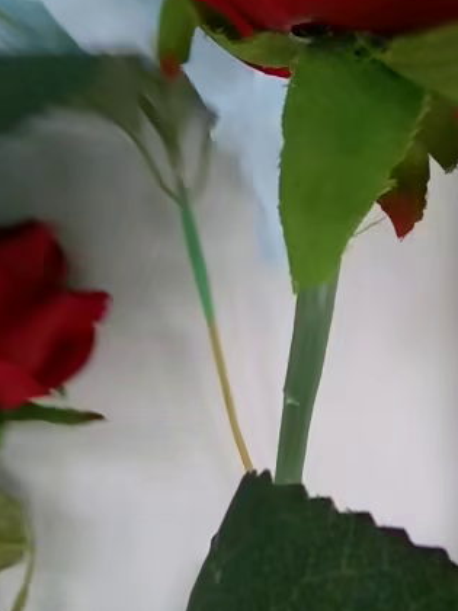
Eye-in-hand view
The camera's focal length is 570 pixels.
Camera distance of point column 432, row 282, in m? 0.215
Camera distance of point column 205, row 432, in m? 0.227
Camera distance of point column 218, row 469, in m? 0.228
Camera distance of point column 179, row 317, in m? 0.224
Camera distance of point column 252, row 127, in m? 0.214
